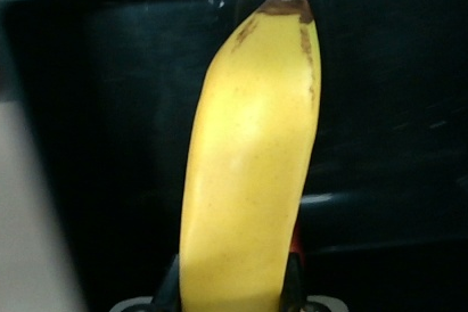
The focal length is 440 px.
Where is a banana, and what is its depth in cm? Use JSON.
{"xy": [256, 115], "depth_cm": 12.1}
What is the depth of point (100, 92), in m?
0.306
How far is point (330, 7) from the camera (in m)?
0.292
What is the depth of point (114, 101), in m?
0.311
